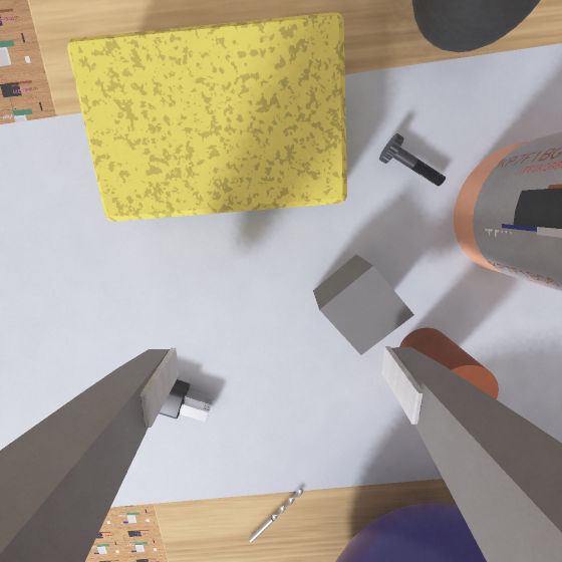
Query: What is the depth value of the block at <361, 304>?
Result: 121 mm
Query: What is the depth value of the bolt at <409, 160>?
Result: 125 mm
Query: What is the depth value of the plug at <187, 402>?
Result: 156 mm
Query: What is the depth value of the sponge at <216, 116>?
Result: 99 mm
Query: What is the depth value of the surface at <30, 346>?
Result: 158 mm
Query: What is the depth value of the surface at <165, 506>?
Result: 186 mm
